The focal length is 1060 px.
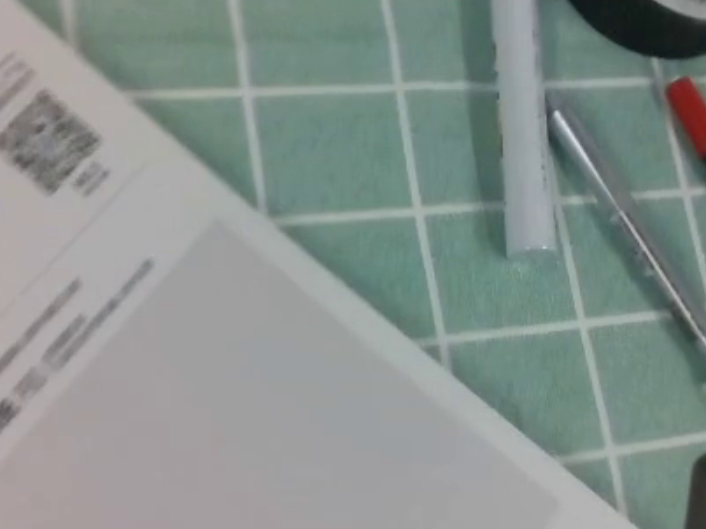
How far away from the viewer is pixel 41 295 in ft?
0.90

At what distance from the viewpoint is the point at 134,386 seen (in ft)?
0.89

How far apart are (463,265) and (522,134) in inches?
1.63

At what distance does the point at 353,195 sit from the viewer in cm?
30.4

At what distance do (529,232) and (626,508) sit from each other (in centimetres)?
8.3

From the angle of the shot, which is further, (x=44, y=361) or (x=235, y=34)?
(x=235, y=34)

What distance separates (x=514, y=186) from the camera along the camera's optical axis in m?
0.30

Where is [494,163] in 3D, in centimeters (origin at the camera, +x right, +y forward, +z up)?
(4.3, 32.0, 3.0)

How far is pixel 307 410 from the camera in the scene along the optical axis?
0.28m

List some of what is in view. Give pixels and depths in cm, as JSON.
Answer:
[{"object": "pen", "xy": [517, 70], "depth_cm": 31.4}]

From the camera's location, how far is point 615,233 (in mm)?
323

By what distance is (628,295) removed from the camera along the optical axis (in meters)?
0.32

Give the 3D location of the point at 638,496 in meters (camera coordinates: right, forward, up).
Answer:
(0.081, 0.300, -0.066)

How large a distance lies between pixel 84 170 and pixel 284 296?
63mm

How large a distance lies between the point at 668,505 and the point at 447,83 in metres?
0.14

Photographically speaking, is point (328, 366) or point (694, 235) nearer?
point (328, 366)

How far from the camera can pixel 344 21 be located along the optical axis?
0.32 meters
